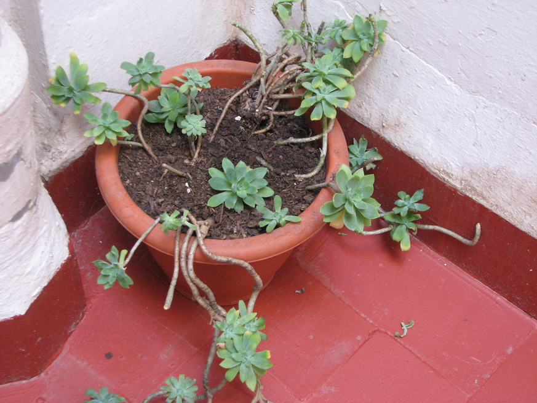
Input: Which has the larger distance to the camera, the surface at [130, 306] or the plant stem at [232, 262]?
Output: The surface at [130, 306]
Input: What's the distance from my viewpoint to the plant rosette cluster at [242, 346]?
Output: Approximately 35.4 in
Input: Guess how far the terracotta flower pot at [239, 248] is from the lens.
Output: Approximately 37.0 in
Input: How far does the camera sit from the surface at [484, 96]?
Output: Approximately 38.9 in
Input: What's the camera's distance to the surface at [272, 218]?
Output: Approximately 38.0 in
Input: At what distance from the camera does the surface at [71, 16] appear?
Output: Approximately 37.2 in
